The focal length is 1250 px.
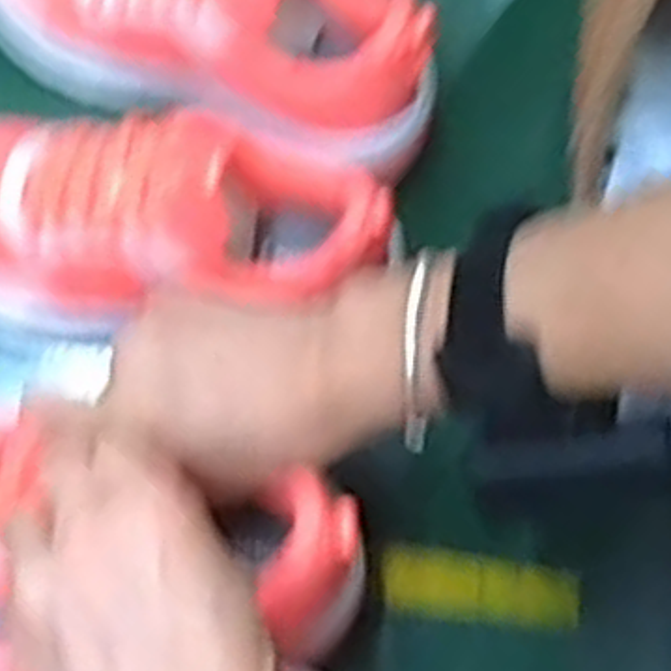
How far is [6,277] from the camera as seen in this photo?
54.5 cm

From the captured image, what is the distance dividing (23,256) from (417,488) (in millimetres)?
199

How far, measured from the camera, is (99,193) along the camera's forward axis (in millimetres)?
513

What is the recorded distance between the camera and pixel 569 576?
55.7cm

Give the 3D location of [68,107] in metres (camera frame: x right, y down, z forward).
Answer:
(-0.134, -0.114, 0.611)

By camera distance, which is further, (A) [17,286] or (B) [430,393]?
(A) [17,286]

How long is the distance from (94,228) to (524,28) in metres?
0.264

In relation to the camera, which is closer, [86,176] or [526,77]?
[86,176]

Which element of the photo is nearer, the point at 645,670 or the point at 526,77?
the point at 645,670

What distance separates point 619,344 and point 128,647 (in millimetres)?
168

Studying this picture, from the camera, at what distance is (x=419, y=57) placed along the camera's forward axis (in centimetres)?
52.1

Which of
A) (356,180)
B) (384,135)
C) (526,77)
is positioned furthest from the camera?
(526,77)

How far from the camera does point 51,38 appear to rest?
0.592 meters

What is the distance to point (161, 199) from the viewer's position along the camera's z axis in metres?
0.491

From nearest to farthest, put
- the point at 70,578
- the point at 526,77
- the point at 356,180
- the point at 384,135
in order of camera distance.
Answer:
the point at 70,578 → the point at 356,180 → the point at 384,135 → the point at 526,77

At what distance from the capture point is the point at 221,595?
377 mm

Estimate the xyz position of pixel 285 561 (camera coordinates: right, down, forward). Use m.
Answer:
(-0.018, 0.079, 0.451)

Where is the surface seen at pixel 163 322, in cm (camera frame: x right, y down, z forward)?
(-6.5, -0.5, 46.7)

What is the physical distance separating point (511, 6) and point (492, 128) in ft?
0.209

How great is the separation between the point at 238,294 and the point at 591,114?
155 mm

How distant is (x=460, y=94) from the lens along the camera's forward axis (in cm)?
64.3

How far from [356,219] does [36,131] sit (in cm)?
15.2

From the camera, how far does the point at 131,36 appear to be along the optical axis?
22.01 inches
